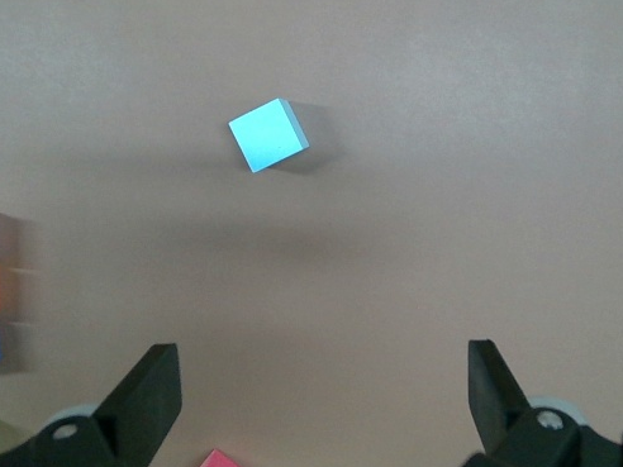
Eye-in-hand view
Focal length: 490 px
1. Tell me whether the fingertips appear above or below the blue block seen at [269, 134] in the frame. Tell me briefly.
In the frame, the fingertips are below the blue block seen at [269, 134].
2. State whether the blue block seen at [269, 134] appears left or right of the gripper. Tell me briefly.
Looks like left.
